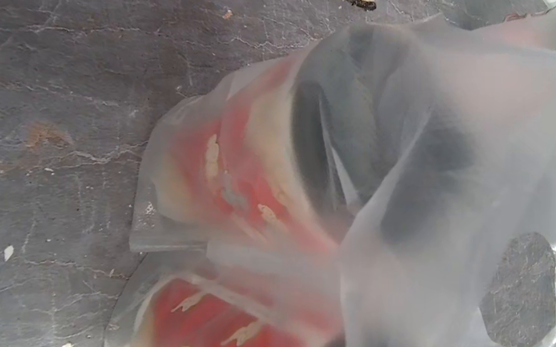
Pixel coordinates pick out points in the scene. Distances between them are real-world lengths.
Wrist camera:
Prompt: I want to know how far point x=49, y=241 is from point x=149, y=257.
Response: Estimated: 5.2 centimetres.

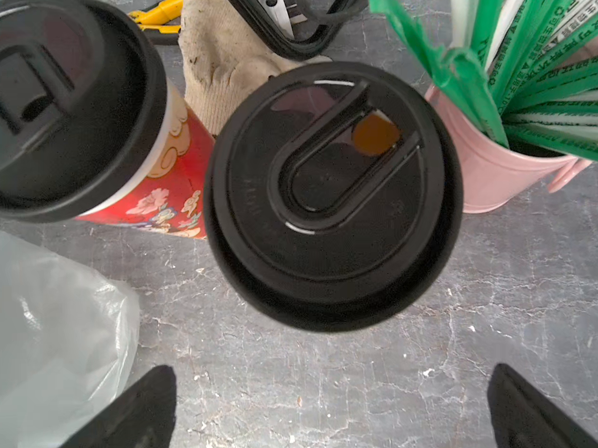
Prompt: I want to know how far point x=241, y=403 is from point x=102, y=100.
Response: Estimated: 23.0 centimetres.

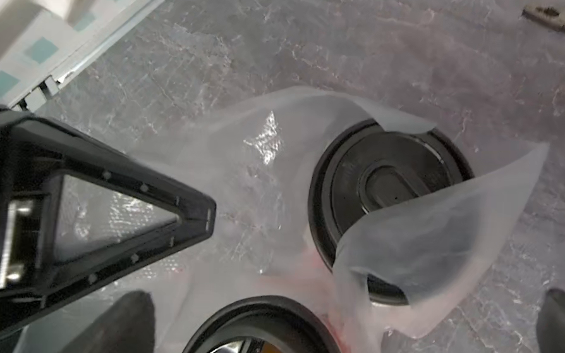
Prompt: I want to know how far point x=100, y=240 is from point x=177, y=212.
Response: Estimated: 3.1 centimetres.

